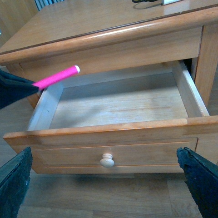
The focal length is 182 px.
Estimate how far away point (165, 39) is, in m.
0.332
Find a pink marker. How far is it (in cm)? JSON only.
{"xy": [56, 77], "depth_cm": 31.3}
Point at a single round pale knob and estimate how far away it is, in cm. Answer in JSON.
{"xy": [106, 160], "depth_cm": 32.2}
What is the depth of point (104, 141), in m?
0.300
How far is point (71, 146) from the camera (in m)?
0.325
